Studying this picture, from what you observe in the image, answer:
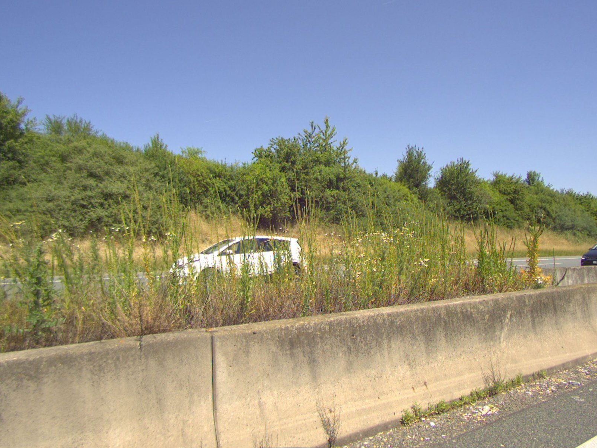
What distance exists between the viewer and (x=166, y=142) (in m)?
31.3

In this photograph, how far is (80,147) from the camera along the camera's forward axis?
24.0m

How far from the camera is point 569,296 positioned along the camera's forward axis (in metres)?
4.63

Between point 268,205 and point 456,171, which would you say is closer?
point 268,205

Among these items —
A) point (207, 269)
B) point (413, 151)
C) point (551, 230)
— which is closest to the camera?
point (207, 269)

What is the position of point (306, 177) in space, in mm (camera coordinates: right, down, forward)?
(715, -3911, 32511)

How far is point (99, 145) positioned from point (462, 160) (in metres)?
38.0

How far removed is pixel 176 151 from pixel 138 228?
27.5 metres

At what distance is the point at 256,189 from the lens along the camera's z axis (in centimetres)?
2806

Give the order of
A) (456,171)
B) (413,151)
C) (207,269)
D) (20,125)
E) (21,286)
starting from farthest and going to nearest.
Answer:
(456,171) → (413,151) → (20,125) → (21,286) → (207,269)

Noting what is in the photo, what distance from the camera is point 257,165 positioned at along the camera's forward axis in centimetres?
2895

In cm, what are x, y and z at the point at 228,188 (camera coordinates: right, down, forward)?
(-547, -270, 2889)

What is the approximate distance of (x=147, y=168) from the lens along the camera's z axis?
2571 centimetres

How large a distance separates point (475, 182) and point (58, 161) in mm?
43244

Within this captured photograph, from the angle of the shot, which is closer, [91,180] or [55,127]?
[91,180]

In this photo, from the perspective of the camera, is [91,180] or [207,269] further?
[91,180]

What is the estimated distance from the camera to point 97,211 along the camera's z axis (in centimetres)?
2182

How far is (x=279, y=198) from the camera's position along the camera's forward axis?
2811cm

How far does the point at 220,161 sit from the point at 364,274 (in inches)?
1072

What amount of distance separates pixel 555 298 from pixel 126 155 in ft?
88.8

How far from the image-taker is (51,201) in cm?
2080

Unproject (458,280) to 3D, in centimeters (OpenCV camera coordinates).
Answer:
(193, 66, 441)

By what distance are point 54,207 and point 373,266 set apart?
74.3 feet
